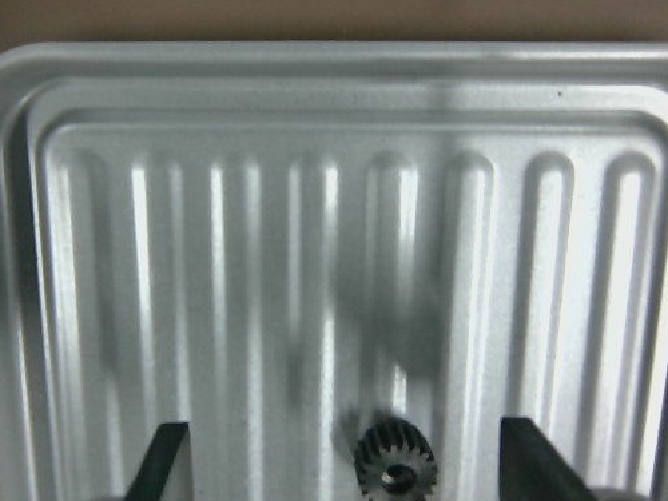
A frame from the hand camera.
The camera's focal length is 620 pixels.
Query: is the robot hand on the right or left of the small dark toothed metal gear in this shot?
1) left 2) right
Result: 1
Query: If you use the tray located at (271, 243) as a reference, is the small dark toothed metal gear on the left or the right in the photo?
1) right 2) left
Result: 1
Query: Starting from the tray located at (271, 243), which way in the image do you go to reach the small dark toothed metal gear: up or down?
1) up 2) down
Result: 2
